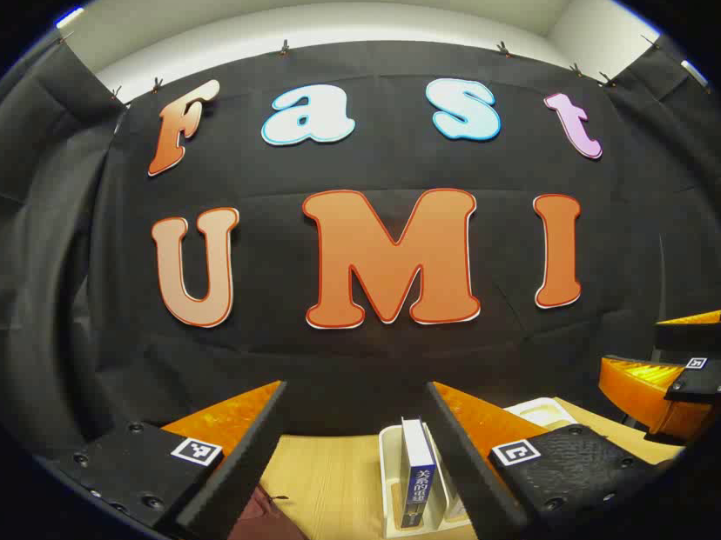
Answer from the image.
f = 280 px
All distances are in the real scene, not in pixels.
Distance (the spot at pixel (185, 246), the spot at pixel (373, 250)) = 45 centimeters
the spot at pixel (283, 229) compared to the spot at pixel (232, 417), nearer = the spot at pixel (232, 417)
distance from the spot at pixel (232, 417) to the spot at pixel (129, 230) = 80 centimeters
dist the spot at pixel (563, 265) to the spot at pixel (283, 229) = 64 centimeters
